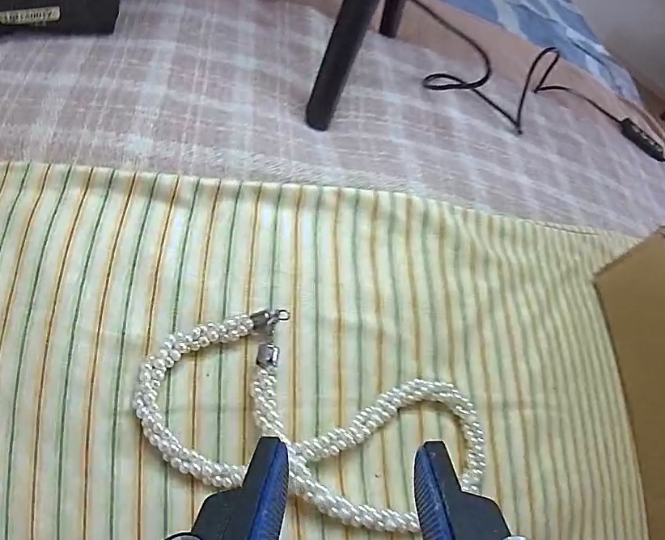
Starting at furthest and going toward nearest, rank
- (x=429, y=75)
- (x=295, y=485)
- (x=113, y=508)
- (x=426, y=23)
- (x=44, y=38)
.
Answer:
(x=426, y=23)
(x=429, y=75)
(x=44, y=38)
(x=295, y=485)
(x=113, y=508)

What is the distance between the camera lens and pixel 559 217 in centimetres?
31.5

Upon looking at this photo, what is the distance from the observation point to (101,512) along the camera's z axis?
136 millimetres

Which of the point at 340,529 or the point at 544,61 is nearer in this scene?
the point at 340,529

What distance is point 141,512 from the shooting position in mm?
141

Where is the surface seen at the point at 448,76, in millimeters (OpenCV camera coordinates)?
(82, -142, 336)

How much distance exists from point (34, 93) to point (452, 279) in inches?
9.00

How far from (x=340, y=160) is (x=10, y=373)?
0.601 feet

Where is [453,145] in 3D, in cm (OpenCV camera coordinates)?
(7.5, -8.0, 30.2)

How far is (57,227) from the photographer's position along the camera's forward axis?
0.576 feet

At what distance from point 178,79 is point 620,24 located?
75.11 inches

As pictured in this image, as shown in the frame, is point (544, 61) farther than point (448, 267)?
Yes

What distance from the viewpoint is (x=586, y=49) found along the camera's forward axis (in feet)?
1.976

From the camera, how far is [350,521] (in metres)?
0.161

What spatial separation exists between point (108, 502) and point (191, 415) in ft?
0.141

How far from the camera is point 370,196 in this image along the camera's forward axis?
238 mm

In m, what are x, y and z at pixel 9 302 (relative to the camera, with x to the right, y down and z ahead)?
(-0.119, 0.009, 0.155)

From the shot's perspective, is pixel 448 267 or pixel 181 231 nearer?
pixel 181 231

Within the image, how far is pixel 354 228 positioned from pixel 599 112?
0.371 meters

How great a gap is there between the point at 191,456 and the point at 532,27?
1.989 ft

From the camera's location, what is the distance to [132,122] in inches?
8.50

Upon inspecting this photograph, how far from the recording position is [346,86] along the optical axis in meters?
0.291

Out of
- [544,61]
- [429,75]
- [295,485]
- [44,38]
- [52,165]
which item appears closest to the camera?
[295,485]
